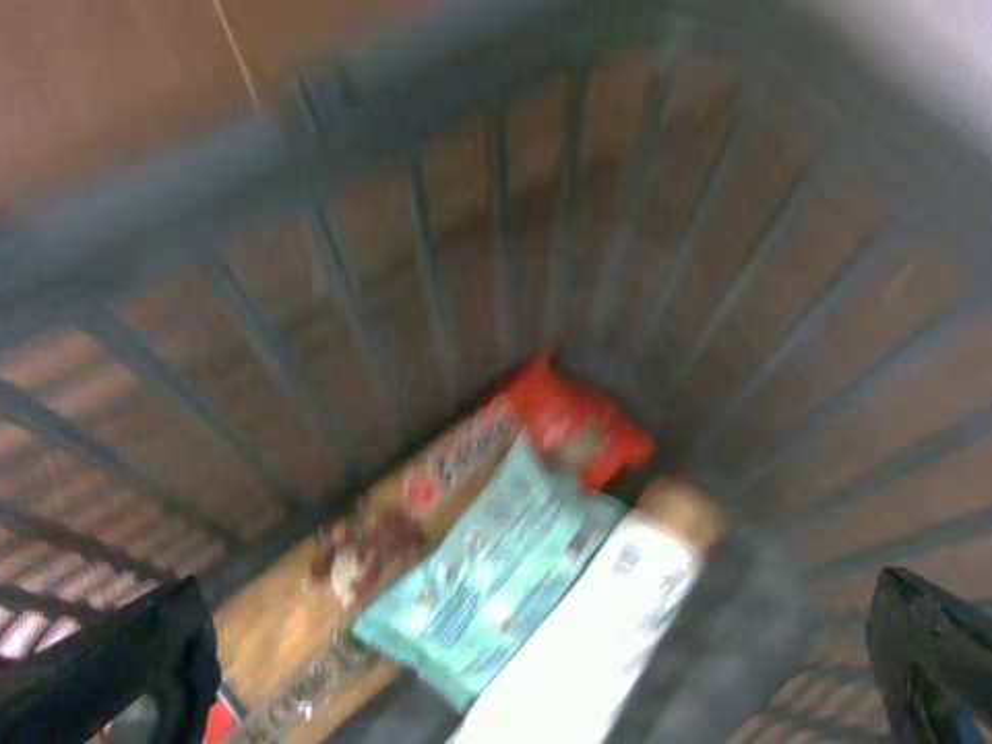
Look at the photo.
<question>Tell me the horizontal and vertical moves to align the end effector with the teal packet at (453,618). Answer in millimetres.</question>
<answer>47 left and 189 down</answer>
<question>How far forward is the teal packet, measured from the fingertips along where the gripper points (millimetres)? Leave out the unit.</question>
<answer>180</answer>
